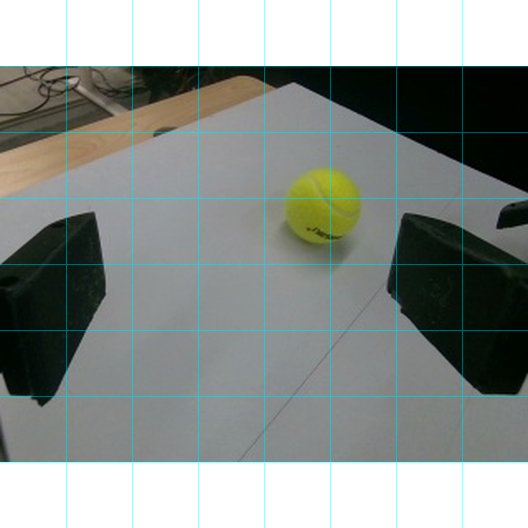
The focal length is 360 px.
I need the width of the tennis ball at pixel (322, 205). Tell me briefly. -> Approximately 0.063 meters.
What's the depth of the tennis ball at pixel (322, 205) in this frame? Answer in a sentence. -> Its depth is about 0.291 meters.
